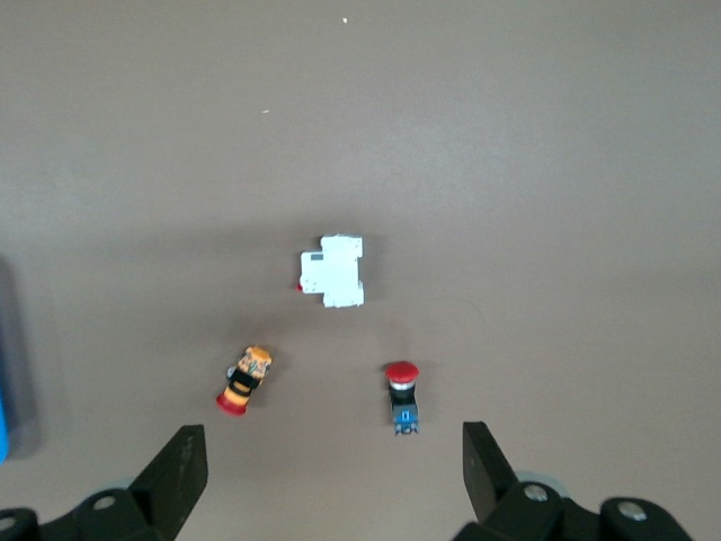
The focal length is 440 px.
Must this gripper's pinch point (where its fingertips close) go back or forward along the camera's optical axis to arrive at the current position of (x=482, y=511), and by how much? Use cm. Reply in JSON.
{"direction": "back", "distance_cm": 3.9}

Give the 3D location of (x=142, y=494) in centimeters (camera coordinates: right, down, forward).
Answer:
(-5.7, 5.8, 11.2)

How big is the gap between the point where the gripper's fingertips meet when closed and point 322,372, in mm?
372

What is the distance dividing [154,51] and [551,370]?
0.582m

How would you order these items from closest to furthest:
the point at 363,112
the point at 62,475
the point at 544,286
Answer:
the point at 363,112 < the point at 544,286 < the point at 62,475

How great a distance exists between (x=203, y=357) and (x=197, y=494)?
16.09 inches

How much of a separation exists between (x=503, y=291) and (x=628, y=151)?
8.24 inches

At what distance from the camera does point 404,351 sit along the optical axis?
0.525 metres

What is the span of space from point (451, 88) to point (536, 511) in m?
0.458

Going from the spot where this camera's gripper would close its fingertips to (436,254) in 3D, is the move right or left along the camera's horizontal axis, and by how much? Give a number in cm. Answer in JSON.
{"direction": "right", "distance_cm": 9.6}

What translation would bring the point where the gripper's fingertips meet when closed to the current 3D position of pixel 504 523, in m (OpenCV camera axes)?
(0.041, -0.006, -0.071)

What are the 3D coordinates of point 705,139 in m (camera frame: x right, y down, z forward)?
(0.386, -0.150, 0.486)

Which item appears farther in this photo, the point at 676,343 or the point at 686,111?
the point at 676,343

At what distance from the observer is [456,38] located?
1.526ft

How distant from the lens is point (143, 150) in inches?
18.93

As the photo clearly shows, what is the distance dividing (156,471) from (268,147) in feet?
1.363

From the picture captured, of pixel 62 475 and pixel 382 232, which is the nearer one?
pixel 382 232

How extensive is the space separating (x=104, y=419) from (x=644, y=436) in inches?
26.79

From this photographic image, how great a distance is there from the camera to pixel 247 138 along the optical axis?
0.480 metres

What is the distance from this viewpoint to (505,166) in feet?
1.603

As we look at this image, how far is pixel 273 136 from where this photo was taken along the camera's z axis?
0.480 m

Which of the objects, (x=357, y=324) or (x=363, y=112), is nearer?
(x=363, y=112)

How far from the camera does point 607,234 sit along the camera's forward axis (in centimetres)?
50.4

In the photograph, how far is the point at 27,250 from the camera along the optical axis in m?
0.498

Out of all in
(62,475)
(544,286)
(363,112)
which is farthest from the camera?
(62,475)

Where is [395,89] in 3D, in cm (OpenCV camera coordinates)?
(3.6, -19.9, 47.3)

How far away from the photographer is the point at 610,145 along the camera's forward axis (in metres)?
0.486
